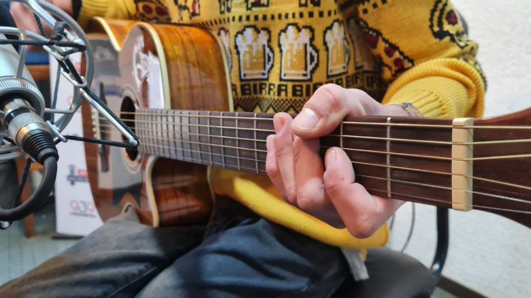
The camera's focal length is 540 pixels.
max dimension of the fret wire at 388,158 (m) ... 0.053
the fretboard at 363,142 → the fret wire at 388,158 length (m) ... 0.020
